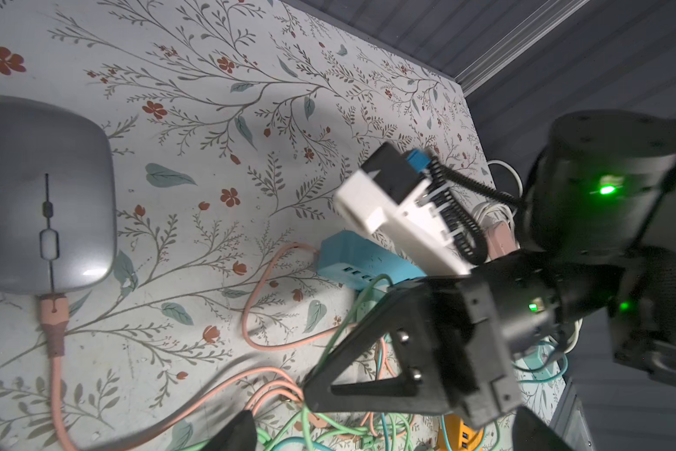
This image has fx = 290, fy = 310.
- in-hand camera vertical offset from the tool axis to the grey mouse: 44 mm up.
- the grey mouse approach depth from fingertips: 96 mm.
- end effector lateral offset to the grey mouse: 188 mm to the left.
